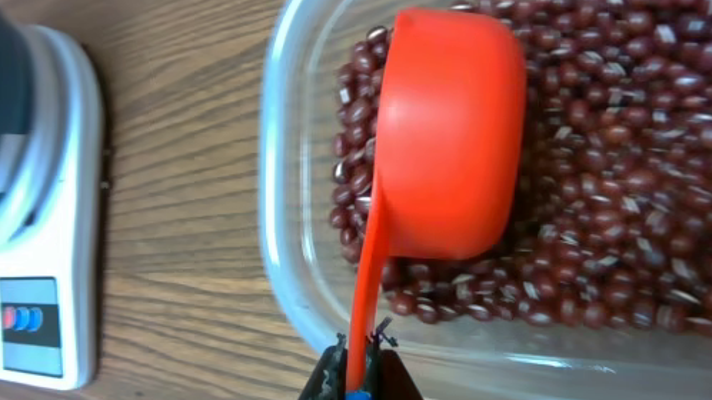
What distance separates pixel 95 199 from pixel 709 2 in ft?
0.947

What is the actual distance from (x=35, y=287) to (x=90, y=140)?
3.49 inches

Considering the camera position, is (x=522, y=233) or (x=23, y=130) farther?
(x=23, y=130)

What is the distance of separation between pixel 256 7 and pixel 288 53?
45 mm

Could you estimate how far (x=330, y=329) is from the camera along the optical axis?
18.6 cm

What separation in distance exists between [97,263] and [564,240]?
258mm

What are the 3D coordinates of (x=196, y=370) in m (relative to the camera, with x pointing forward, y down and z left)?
(0.226, 0.082, 0.076)

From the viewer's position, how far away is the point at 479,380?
0.519 ft

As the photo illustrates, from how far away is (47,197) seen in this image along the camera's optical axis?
0.265m

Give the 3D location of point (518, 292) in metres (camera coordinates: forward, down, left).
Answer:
(0.129, 0.026, -0.046)

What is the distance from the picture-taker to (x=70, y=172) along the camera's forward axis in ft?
0.857

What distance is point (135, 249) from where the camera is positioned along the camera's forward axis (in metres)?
0.260

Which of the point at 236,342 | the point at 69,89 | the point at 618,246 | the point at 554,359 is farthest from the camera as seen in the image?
the point at 69,89

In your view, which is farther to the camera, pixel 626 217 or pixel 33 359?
pixel 33 359

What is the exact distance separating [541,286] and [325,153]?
10.8 cm

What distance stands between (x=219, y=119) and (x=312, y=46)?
0.211 ft

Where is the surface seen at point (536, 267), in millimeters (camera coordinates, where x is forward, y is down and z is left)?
(127, 19, -50)

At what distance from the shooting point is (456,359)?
0.163 meters

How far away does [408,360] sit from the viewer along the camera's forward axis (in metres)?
0.172

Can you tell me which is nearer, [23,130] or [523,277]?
[523,277]

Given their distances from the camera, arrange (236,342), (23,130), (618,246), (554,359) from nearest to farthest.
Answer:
(618,246)
(554,359)
(236,342)
(23,130)

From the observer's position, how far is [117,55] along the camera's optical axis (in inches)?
11.48

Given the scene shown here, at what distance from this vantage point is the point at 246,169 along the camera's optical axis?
22.5 centimetres
